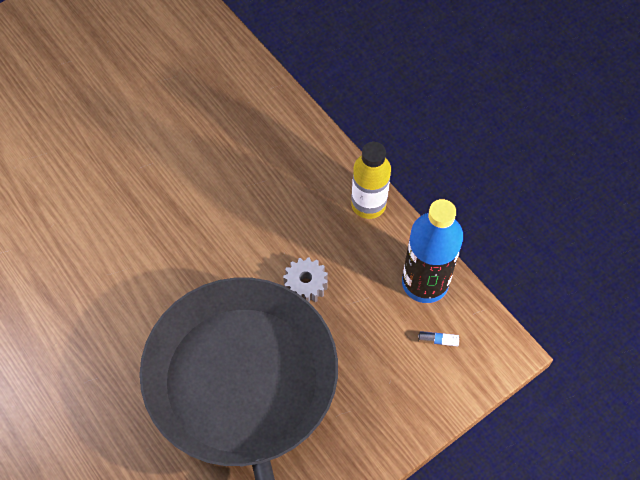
* **the surface at [429, 258] depth from viewpoint (cm):** 112
* **the gear at [308, 273] distance from lens (cm):** 123
* **Euclidean distance the gear at [308, 273] to the bottle at [432, 253] (cm):** 19
* **farthest of the surface at [497, 125] and the bottle at [432, 253]:** surface at [497, 125]
* **true distance the pan at [239, 373] to the battery at [438, 338] (cm):** 25
* **the pan at [239, 373] z-depth (cm):** 118
